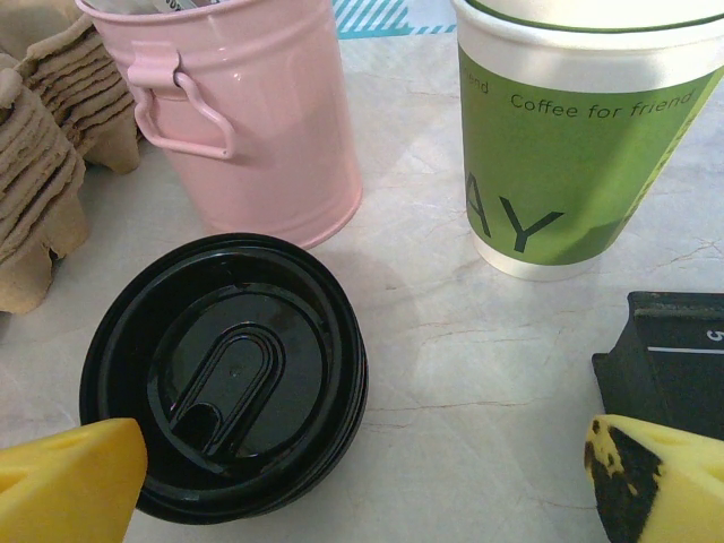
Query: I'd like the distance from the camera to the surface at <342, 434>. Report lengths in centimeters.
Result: 12.9 cm
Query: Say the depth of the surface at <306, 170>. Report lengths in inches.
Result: 7.6 in
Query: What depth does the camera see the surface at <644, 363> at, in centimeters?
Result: 12.7 cm
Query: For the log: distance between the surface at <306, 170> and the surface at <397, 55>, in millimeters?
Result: 205 mm
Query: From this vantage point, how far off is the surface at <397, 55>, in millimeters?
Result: 346 mm
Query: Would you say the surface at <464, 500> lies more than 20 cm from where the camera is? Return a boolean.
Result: False
